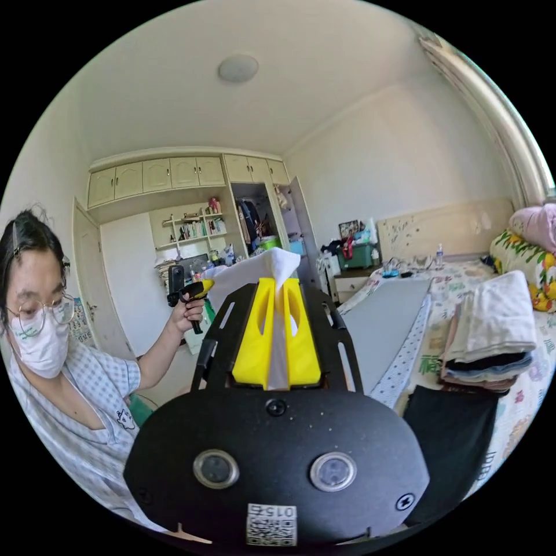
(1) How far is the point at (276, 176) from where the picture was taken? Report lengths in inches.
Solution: approx. 165.9 inches
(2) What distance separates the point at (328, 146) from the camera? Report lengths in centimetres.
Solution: approx. 316.1 centimetres
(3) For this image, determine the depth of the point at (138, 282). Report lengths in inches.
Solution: approx. 122.1 inches
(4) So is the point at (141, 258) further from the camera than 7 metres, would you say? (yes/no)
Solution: no
